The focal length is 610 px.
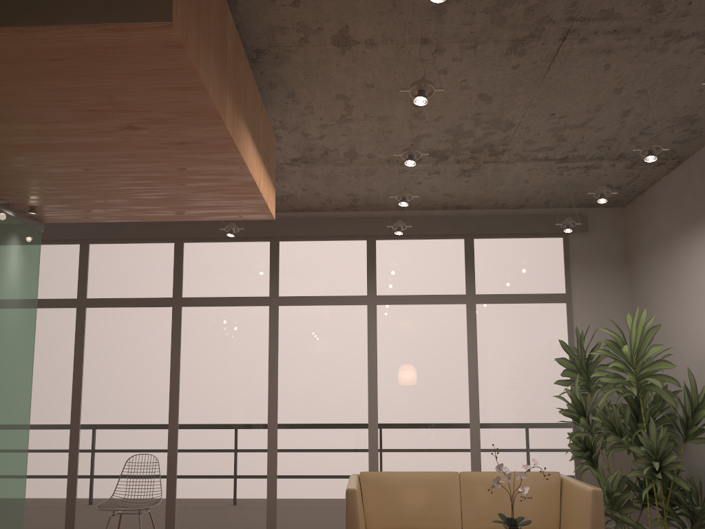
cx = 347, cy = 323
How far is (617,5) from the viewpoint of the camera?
10.2ft

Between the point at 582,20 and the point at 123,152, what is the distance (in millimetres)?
2481

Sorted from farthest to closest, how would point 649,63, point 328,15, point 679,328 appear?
point 679,328 > point 649,63 > point 328,15

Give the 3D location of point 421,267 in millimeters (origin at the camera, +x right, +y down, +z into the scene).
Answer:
(767, -582, 6325)

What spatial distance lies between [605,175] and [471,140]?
1531 millimetres

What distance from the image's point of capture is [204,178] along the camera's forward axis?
3.34 meters

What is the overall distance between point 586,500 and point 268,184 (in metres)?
3.07

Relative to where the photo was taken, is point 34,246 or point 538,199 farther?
point 538,199

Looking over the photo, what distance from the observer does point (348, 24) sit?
325 cm

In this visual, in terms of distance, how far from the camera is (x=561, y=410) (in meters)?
5.43

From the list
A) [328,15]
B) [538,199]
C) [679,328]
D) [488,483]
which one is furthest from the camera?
[538,199]

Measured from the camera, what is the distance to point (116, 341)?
20.8ft

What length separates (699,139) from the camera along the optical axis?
4.70 meters

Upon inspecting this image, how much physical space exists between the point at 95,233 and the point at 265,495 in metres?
3.28

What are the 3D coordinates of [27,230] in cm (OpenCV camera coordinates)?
(-209, -61, 397)

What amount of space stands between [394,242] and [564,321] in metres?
1.91

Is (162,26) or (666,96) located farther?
(666,96)

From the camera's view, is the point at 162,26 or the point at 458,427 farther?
the point at 458,427

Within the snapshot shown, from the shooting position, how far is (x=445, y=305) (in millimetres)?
6266

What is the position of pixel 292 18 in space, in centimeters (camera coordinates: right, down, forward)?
(-29, -161, 320)

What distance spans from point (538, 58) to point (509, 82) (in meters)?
0.29

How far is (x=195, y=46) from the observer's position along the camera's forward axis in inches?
88.0

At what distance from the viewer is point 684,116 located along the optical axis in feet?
14.2
